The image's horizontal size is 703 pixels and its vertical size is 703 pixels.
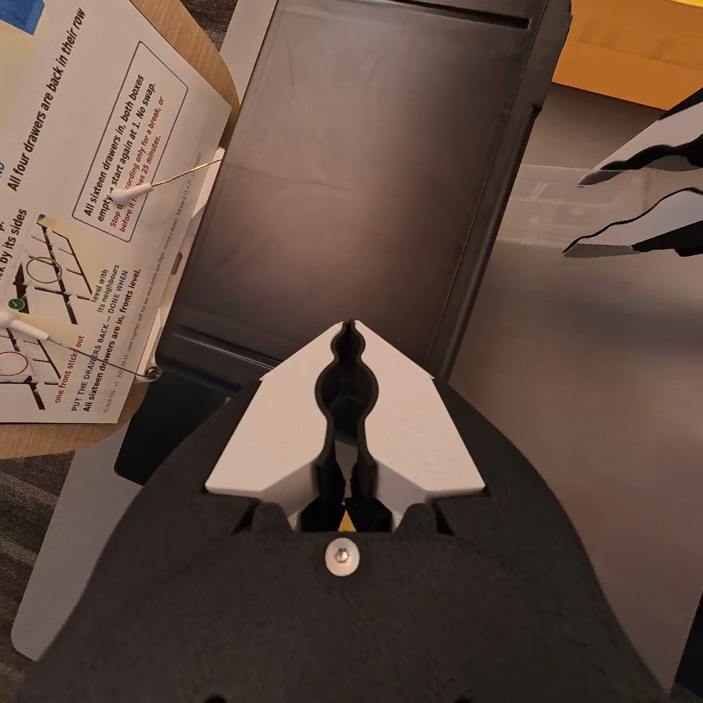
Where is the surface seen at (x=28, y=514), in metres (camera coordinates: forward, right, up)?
(1.237, -1.357, -0.683)

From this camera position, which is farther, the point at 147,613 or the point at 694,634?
the point at 694,634

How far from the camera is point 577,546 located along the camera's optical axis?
2.16 inches

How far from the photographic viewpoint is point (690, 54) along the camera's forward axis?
0.284 meters

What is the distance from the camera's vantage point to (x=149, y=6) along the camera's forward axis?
0.197 m

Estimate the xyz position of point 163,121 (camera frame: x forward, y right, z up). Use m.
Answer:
(0.218, -0.139, 0.170)

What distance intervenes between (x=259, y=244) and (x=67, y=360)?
0.562ft

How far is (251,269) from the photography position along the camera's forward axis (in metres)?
0.164

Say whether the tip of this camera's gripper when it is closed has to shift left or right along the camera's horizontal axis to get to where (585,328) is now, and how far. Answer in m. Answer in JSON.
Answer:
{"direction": "right", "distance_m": 0.271}

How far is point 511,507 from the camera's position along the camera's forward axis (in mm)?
61

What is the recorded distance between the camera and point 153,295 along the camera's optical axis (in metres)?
0.242

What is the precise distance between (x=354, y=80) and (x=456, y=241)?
0.108 meters

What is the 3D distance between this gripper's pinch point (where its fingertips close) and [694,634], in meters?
0.656

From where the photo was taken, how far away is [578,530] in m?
0.330

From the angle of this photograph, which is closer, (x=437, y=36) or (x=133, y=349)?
(x=437, y=36)

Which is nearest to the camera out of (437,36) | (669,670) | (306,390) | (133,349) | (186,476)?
(186,476)

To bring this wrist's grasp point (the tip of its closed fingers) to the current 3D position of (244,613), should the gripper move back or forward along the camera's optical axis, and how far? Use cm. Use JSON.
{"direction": "back", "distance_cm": 10.9}

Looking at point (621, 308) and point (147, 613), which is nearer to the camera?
point (147, 613)

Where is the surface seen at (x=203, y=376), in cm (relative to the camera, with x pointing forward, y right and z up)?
(16.6, -8.3, -1.4)

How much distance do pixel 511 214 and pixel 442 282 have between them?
207mm

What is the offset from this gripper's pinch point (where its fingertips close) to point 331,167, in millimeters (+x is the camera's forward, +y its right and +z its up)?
(9, -11, 87)

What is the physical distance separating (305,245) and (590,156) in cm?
40.2

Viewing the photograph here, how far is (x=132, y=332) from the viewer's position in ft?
0.776

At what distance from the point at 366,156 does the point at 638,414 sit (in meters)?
0.397

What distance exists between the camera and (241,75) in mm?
408

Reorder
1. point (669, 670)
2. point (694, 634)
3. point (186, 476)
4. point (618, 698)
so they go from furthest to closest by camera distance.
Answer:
1. point (694, 634)
2. point (669, 670)
3. point (186, 476)
4. point (618, 698)

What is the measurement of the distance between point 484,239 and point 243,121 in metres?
0.152
